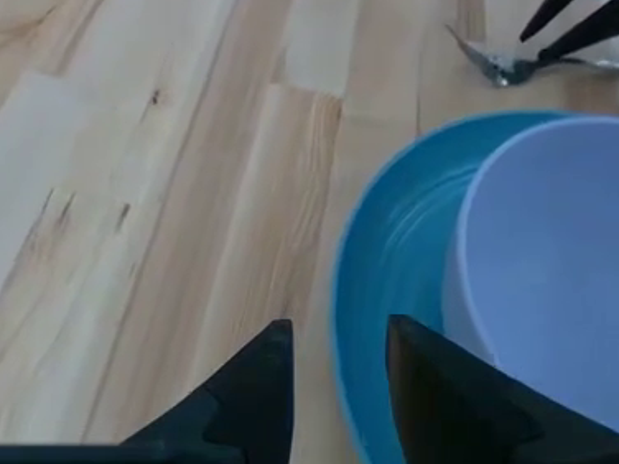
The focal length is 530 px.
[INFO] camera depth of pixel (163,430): 0.06 meters
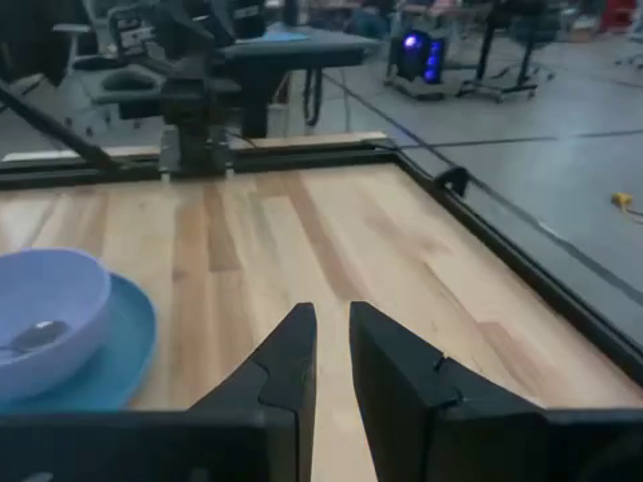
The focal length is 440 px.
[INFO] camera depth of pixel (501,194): 2.80 meters
